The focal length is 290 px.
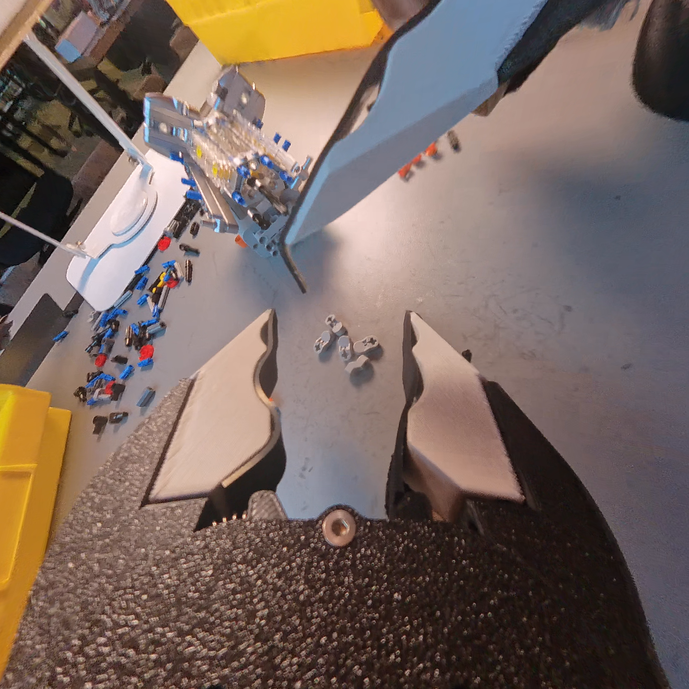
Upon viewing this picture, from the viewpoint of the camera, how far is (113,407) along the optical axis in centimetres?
26.0

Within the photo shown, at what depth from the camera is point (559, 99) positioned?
17.8 centimetres

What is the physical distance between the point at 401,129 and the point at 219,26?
0.446 meters

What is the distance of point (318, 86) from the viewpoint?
0.292m

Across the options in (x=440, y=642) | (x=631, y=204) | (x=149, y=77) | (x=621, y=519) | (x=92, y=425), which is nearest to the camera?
(x=440, y=642)

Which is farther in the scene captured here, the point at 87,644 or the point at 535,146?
the point at 535,146

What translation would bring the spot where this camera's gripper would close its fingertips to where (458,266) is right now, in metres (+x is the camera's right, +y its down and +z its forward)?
(0.068, -0.032, 0.019)

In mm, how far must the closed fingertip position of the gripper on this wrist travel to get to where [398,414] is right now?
61

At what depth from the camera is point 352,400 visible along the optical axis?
17.1 centimetres

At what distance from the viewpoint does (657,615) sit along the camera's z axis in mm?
100

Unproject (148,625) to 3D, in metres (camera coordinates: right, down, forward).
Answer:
(-0.028, 0.040, 0.041)

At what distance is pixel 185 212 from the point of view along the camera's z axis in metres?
0.316

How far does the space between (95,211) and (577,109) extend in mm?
565

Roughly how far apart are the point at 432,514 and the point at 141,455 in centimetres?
7.0

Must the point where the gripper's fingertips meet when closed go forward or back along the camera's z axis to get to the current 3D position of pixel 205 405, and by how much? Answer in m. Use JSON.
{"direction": "back", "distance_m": 0.070}

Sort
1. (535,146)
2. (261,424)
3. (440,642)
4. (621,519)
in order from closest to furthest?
(440,642), (261,424), (621,519), (535,146)

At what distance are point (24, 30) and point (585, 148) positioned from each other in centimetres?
41.5

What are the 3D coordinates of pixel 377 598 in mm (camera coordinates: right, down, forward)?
(5, 39, 44)

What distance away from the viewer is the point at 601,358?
0.130 m

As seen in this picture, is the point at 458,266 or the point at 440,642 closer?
the point at 440,642

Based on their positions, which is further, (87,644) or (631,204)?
(631,204)

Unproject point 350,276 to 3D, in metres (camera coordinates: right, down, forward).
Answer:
(0.004, -0.048, 0.201)

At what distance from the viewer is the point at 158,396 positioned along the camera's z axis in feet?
0.790

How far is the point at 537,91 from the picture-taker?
18.6 cm

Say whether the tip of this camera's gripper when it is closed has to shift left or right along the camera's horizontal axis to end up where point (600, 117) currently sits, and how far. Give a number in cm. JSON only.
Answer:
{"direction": "right", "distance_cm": 14.6}

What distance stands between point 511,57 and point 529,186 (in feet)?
0.420

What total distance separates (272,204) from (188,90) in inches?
16.30
